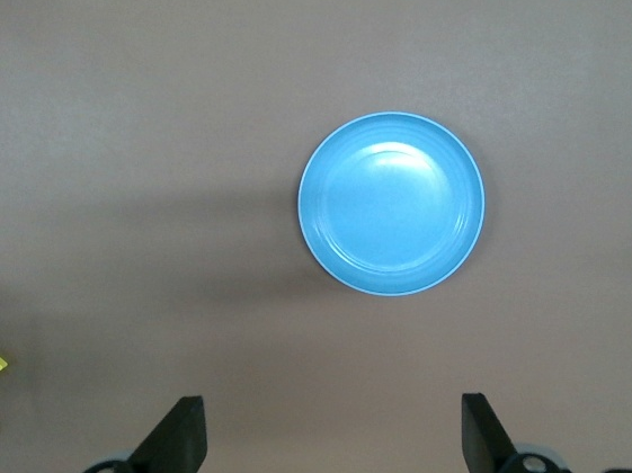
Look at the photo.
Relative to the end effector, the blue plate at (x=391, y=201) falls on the right.
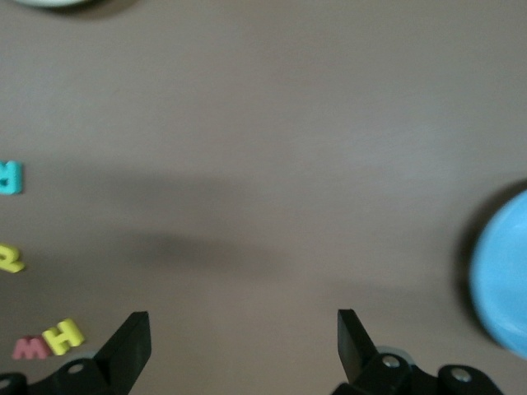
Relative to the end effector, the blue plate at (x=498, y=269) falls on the right.
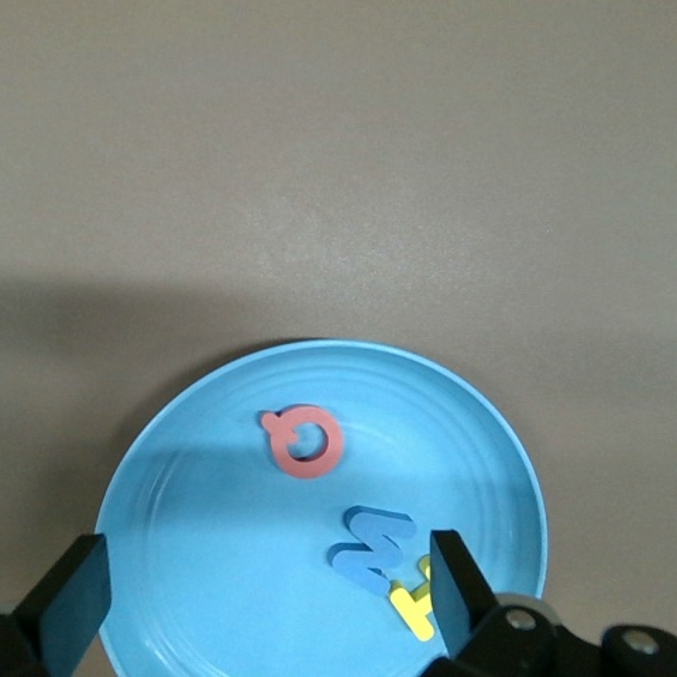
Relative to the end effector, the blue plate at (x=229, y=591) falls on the left.
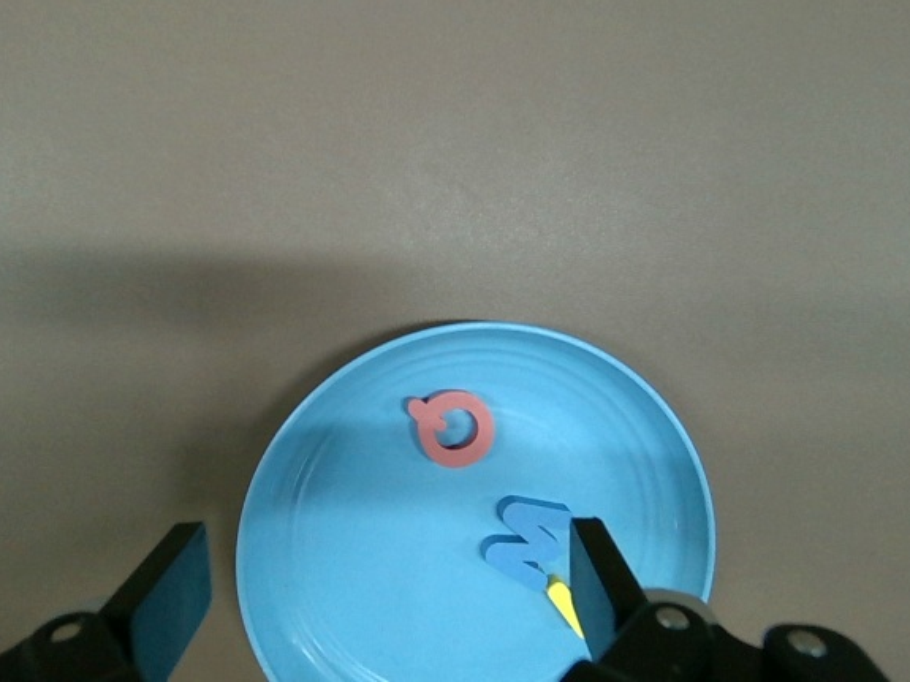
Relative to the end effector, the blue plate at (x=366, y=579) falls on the left.
